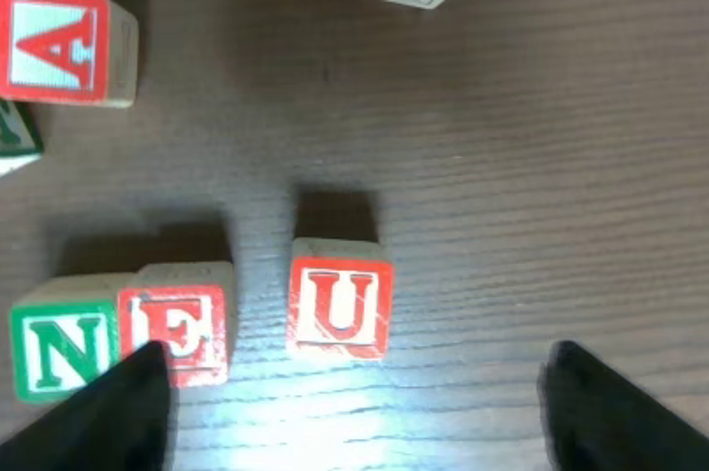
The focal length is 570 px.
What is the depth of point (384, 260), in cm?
17.1
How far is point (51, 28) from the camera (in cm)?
15.5
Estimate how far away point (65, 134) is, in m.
0.186
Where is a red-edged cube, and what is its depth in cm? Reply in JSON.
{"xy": [340, 292], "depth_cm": 16.9}
